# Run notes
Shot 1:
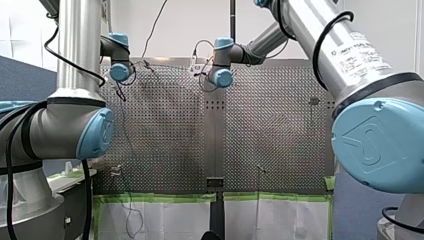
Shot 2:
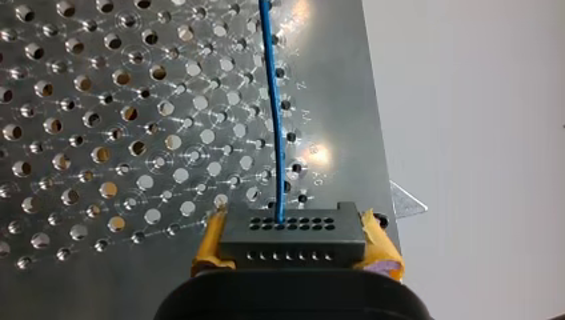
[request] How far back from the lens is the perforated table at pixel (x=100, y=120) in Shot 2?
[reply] 0.224m
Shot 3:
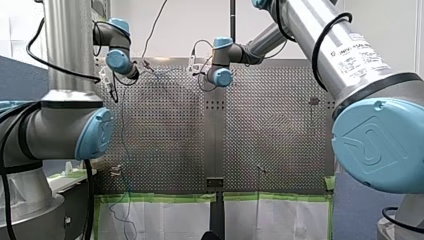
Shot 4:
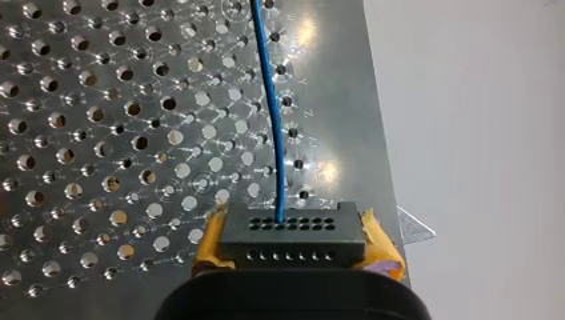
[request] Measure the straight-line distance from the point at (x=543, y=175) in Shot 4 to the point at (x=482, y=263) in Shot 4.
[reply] 0.083m
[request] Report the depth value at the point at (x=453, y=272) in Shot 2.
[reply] 0.309m
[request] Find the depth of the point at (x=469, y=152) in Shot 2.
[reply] 0.298m
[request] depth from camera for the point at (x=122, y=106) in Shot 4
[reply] 0.230m
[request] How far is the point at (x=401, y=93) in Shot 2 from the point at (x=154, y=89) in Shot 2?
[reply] 0.163m
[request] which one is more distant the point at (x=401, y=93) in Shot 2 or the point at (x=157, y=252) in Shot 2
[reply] the point at (x=401, y=93) in Shot 2
